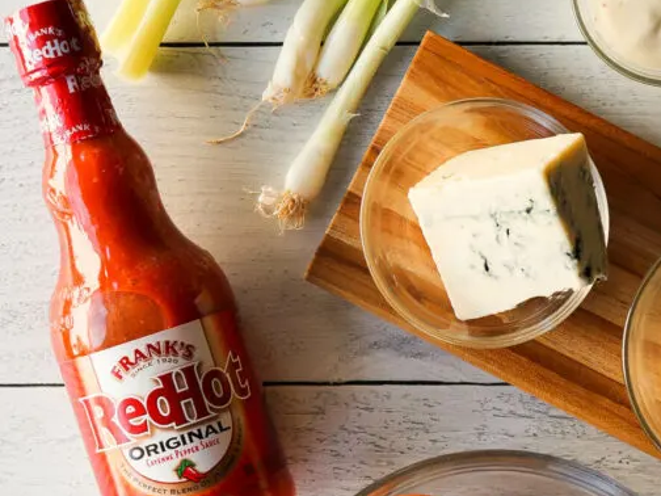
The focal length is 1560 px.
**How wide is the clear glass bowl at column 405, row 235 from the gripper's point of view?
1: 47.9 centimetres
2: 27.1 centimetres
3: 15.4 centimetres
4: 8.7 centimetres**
4

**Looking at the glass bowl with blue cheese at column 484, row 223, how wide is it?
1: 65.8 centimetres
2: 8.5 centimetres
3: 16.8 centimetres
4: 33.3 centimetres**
2

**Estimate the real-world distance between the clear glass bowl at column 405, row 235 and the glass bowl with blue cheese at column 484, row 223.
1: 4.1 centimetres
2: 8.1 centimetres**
1

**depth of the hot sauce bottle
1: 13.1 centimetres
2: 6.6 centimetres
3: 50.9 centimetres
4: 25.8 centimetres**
3

